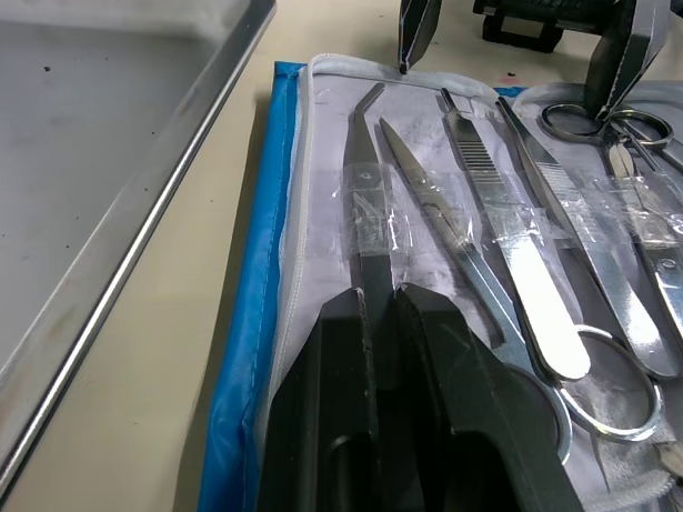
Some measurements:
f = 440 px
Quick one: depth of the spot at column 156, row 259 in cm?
12.3 cm
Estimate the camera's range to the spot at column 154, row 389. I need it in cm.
9.8 cm
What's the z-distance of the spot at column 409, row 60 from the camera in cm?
18.1 cm
